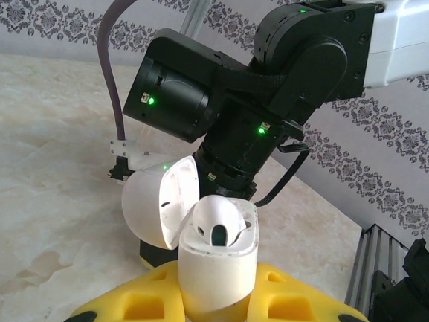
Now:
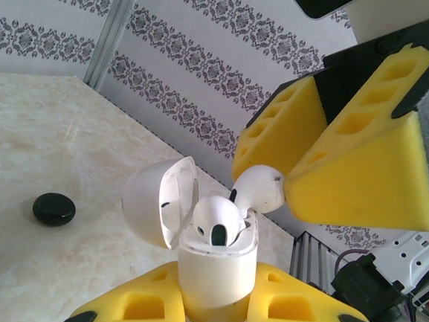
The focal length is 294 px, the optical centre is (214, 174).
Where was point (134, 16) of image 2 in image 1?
[211, 11]
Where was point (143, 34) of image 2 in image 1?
[218, 27]
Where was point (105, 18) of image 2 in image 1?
[186, 14]
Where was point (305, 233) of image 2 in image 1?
[375, 226]
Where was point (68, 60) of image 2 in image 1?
hidden
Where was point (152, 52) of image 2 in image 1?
[227, 43]
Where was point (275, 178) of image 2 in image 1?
moved
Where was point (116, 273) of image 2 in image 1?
hidden
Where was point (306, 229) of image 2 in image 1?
[376, 222]
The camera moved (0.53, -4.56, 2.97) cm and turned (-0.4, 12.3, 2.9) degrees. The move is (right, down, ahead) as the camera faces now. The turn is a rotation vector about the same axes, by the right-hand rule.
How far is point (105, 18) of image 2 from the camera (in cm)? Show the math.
In image 1: (186, 14)
Lens distortion: small
Without the rotation = (186, 14) rotated by (0.4, -12.3, -2.9) degrees = (111, 7)
Disparity in y = 7 - 18 = -11 px
Pixels from centre = 7 - 174 = -167 px
Depth = (focal length × move down - pixels from centre × move ahead) / disparity = (294 × (-4.56) - (-167) × 2.97) / (-11) = (-1340.64 - (-495.99)) / (-11) = -844.65 / (-11) = 76.8 cm
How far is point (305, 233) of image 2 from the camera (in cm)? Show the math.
In image 1: (375, 226)
Lens distortion: small
Without the rotation = (375, 226) rotated by (0.4, -12.3, -2.9) degrees = (303, 214)
Disparity in y = 214 - 233 = -19 px
Pixels from centre = 214 - 174 = 40 px
Depth = (focal length × move down - pixels from centre × move ahead) / disparity = (294 × (-4.56) - 40 × 2.97) / (-19) = (-1340.64 - 118.8) / (-19) = -1459.44 / (-19) = 76.8 cm
